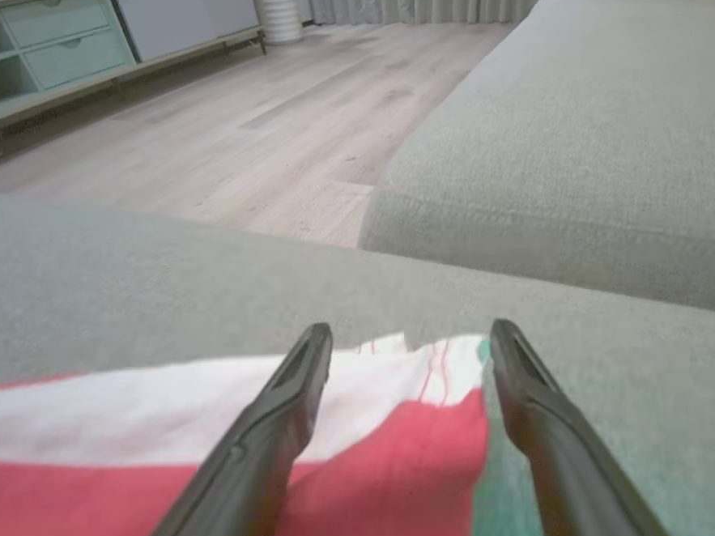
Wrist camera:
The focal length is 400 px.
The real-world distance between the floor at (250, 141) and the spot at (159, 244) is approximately 133.6 centimeters.
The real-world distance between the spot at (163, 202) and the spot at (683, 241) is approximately 120.8 centimeters.
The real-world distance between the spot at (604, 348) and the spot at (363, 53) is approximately 266.2 centimeters.
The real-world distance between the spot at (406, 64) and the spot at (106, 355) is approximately 230.9 centimeters.
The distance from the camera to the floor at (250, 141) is 148.7 centimeters.
